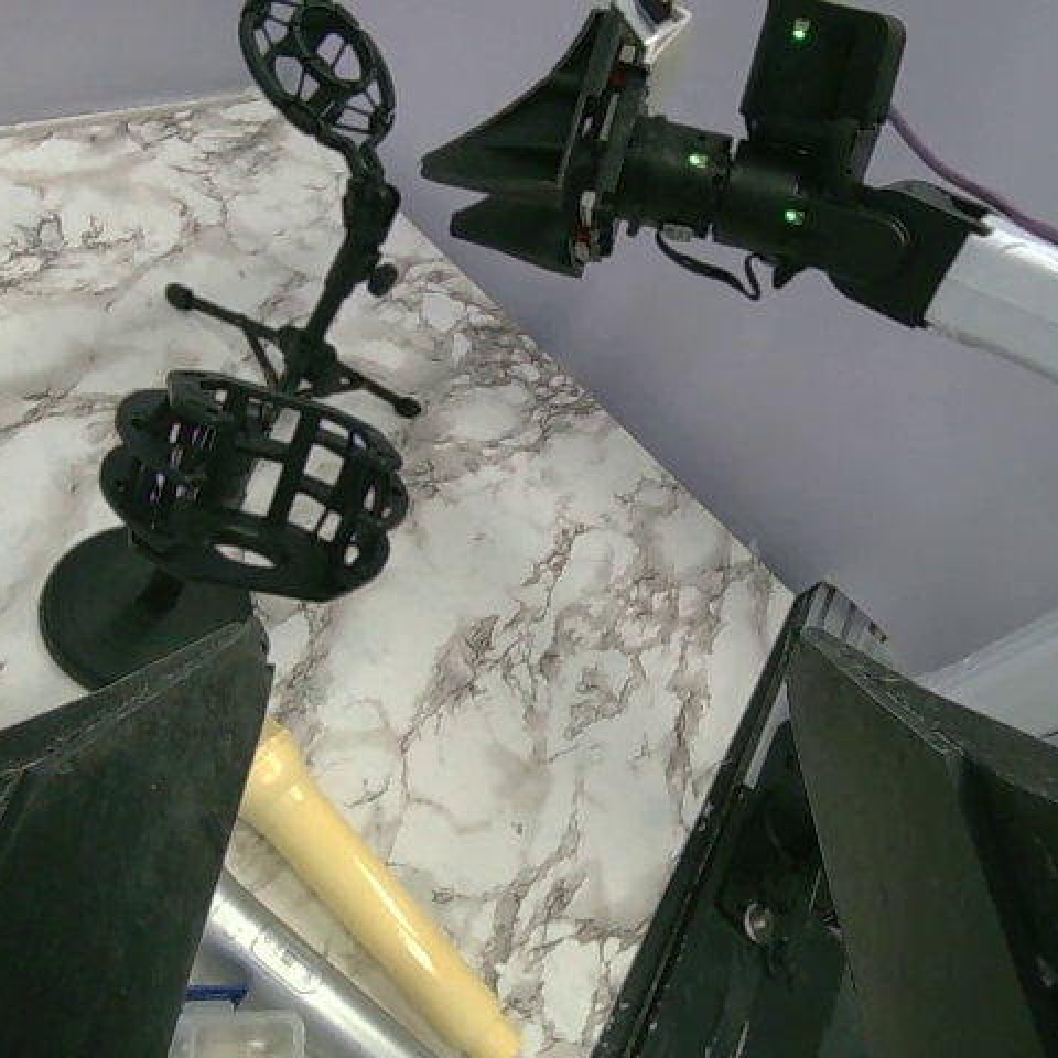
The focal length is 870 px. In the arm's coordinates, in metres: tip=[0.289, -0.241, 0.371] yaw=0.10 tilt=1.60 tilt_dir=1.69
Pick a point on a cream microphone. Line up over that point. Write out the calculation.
Cream microphone: pixel (283, 803)
Spot straight below the gripper: (125, 1041)
Error right in the picture ≈ 0.036 m
Error up in the picture ≈ 0.103 m
Picture right, in the arm's axes = (cos(yaw), sin(yaw)) = (cos(0.10), sin(0.10)) = (0.995, 0.100)
Picture up, in the arm's axes = (-sin(yaw), cos(yaw)) = (-0.100, 0.995)
Move = error right · picture right + error up · picture up = 0.036 · (0.995, 0.100) + 0.103 · (-0.100, 0.995) = (0.026, 0.106) m
Target = tip + move = (0.289, -0.241) + (0.026, 0.106) = (0.315, -0.135) m
Length of the move = √(0.026² + 0.106²) = 0.109 m
Lined up before moving (within 0.02 m)? 0.109 ≥ 0.02, so no
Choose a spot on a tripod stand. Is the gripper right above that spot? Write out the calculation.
Tripod stand: pixel (314, 60)
Spot straight below the gripper: (125, 1041)
Error right in the picture ≈ -0.083 m (measured in the arm's xy plane; from this camera angle, the point appears right of the landing spot)
Error up in the picture ≈ 0.424 m
Picture right, in the arm's axes = (cos(yaw), sin(yaw)) = (cos(0.10), sin(0.10)) = (0.995, 0.100)
Picture up, in the arm's axes = (-sin(yaw), cos(yaw)) = (-0.100, 0.995)
Move = error right · picture right + error up · picture up = -0.083 · (0.995, 0.100) + 0.424 · (-0.100, 0.995) = (-0.125, 0.414) m
Target = tip + move = (0.289, -0.241) + (-0.125, 0.414) = (0.164, 0.173) m
Length of the move = √((-0.125)² + 0.414²) = 0.432 m
Lined up (within 0.02 m)? 0.432 ≥ 0.02, so no
